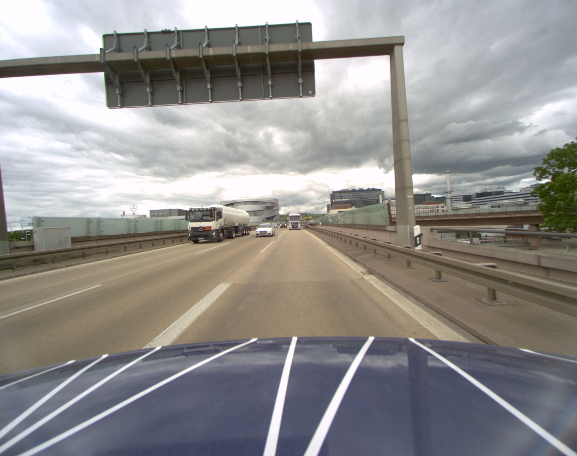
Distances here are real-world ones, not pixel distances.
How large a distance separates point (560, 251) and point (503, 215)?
1570 cm

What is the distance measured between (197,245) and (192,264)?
347 inches

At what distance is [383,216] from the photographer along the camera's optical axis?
33.0ft

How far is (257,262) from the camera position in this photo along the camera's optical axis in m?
9.54

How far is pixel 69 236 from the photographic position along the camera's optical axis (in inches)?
434

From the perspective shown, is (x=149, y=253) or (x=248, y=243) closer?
(x=149, y=253)

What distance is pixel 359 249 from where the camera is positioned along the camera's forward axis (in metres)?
10.8

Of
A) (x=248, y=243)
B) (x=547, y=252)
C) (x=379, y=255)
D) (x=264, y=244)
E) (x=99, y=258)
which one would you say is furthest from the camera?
(x=547, y=252)

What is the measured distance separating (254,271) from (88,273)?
6311 mm

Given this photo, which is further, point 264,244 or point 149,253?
point 264,244

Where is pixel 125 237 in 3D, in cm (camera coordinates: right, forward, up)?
(-1057, 1510, -61)

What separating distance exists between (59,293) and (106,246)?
6.79m

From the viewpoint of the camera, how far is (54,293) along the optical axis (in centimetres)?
622

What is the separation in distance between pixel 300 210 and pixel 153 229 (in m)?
35.5

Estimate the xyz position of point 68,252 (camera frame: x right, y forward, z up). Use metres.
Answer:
(-9.49, 10.13, -1.04)

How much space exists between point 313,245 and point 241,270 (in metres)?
7.06

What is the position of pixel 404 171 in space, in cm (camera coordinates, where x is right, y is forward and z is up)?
(397, 755, 194)

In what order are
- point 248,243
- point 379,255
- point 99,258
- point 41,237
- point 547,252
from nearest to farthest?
1. point 379,255
2. point 41,237
3. point 99,258
4. point 248,243
5. point 547,252

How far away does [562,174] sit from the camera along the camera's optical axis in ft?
73.1

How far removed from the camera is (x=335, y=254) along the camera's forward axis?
34.1 feet

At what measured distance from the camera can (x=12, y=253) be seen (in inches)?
368

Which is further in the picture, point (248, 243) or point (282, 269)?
point (248, 243)

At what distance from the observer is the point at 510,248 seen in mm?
60471
